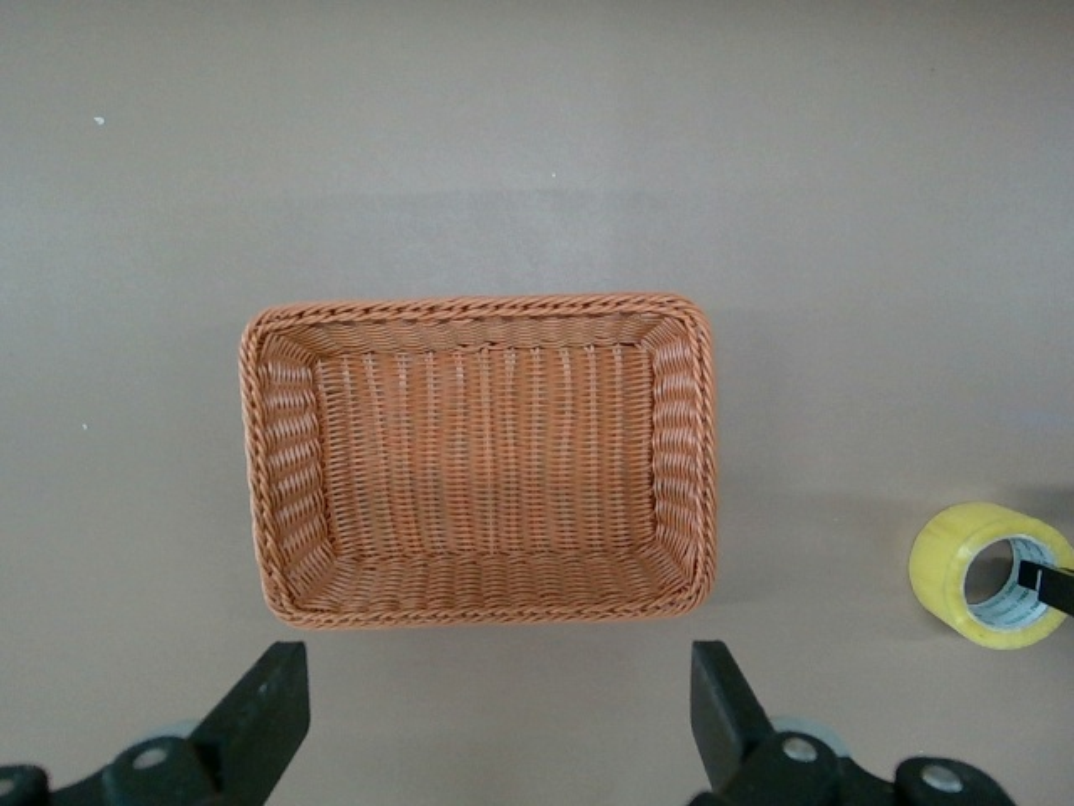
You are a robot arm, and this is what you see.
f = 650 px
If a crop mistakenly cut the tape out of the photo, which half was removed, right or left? right
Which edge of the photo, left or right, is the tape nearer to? right
